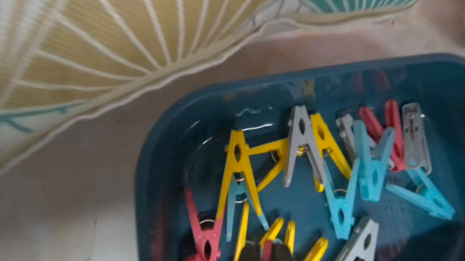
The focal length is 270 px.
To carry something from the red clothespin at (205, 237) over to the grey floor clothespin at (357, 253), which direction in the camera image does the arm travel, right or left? right
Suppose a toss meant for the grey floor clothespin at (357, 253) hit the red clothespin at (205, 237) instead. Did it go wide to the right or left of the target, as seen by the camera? left
